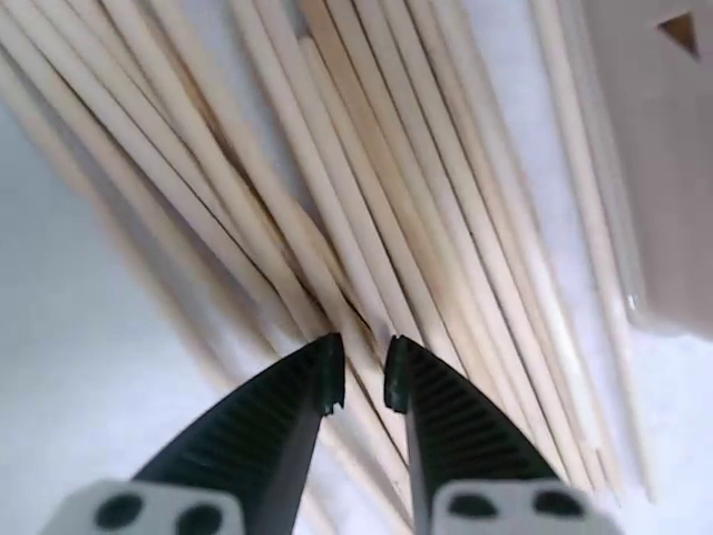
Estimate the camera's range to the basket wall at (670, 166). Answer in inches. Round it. Roughly 5 inches.
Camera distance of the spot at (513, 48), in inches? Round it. Roughly 5 inches.
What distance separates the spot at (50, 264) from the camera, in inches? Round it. Roughly 5 inches.
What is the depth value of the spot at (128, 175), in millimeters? Roughly 118 millimeters.
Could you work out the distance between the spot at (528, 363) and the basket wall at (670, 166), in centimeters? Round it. Roughly 6 centimeters.
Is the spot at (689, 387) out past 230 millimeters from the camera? No.
